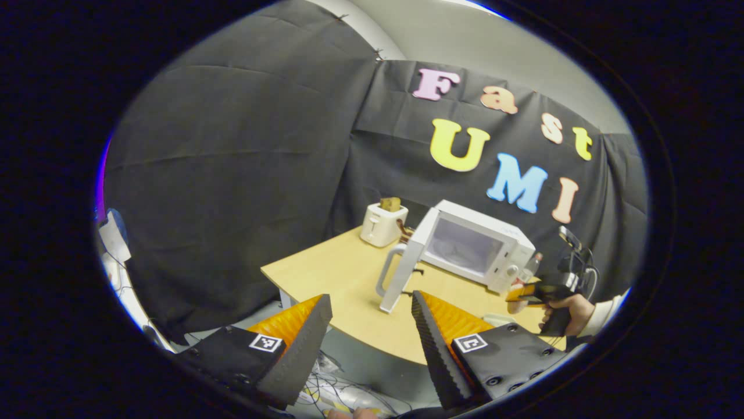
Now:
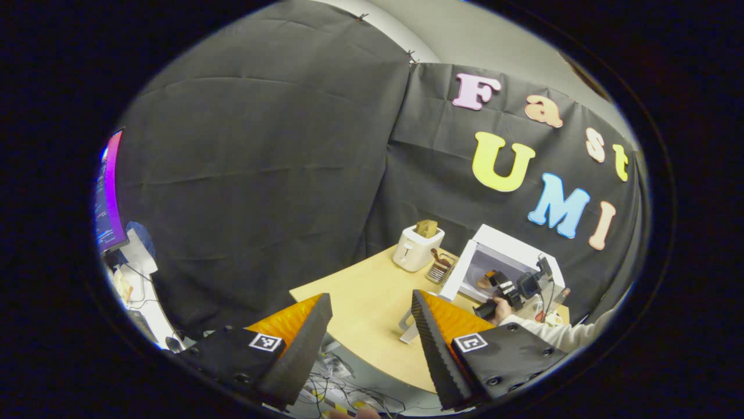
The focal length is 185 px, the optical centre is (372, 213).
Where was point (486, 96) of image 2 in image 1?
[444, 88]
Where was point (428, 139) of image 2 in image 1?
[389, 127]
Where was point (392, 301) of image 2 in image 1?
[364, 273]
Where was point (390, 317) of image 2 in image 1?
[366, 287]
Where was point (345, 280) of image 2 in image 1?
[316, 256]
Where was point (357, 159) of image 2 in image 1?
[321, 146]
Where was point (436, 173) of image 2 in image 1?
[396, 158]
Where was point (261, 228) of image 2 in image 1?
[230, 211]
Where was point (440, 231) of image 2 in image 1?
[404, 208]
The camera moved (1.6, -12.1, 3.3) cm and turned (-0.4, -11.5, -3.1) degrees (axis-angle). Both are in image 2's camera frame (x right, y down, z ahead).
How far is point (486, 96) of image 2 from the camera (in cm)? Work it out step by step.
Match in image 1: (444, 88)
Lens distortion: too large to triangulate
Estimated depth ≈ 77.1 cm
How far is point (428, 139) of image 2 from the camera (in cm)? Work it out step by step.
Match in image 1: (389, 127)
Lens distortion: too large to triangulate
Estimated depth ≈ 101.2 cm
